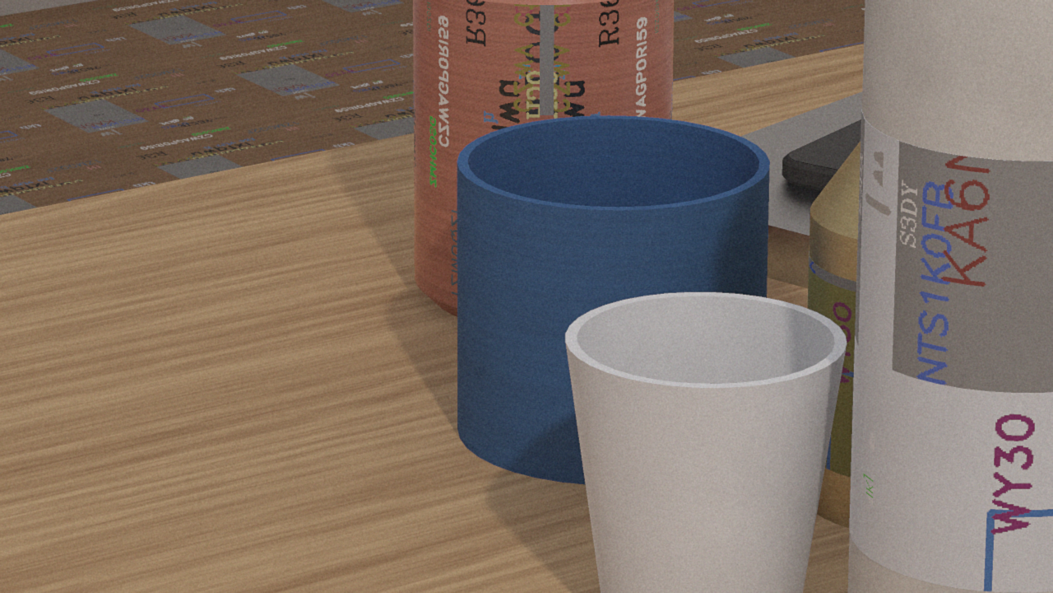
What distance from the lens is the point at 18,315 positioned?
4.592ft

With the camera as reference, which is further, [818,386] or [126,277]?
[126,277]

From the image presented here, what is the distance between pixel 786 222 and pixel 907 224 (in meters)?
0.357

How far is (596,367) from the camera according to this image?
1.131 m

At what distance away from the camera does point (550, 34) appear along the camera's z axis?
4.430 feet

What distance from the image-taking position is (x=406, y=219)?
4.891ft

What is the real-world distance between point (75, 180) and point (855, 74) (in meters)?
2.177

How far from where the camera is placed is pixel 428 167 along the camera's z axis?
1.386m

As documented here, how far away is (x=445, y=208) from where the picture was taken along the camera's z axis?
138.3 centimetres

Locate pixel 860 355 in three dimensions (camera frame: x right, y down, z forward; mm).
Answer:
(82, 14, 1105)

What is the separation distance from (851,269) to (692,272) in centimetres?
5.6

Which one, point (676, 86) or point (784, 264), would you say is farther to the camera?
point (676, 86)

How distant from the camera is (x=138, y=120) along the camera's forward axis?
3.933 m

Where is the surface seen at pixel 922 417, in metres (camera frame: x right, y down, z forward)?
(0.096, 0.029, 1.087)

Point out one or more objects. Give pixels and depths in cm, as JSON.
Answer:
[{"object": "mug", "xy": [586, 259], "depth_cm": 124.5}]

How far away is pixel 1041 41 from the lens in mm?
1047

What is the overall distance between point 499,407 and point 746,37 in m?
2.935

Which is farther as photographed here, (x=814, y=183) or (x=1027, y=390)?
(x=814, y=183)
